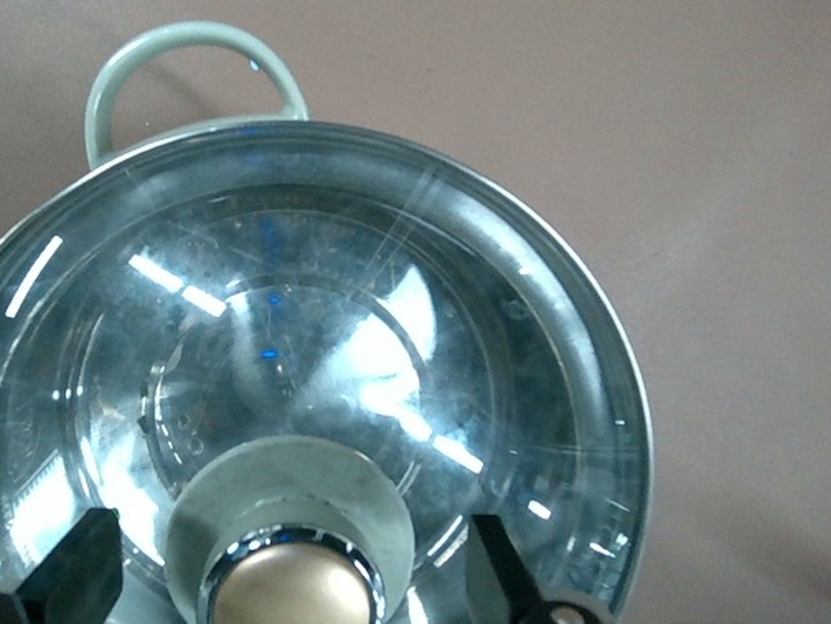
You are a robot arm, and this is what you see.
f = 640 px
> Of the left or right border of the picture, which does the pot handle sit nearer to?
Left.
> To set a cup down right next to the lid, which side of the image should it go on, right or left?
Left.
> Measured horizontally, which side edge of the photo is a longer distance from the pot handle: left or right?
Right.
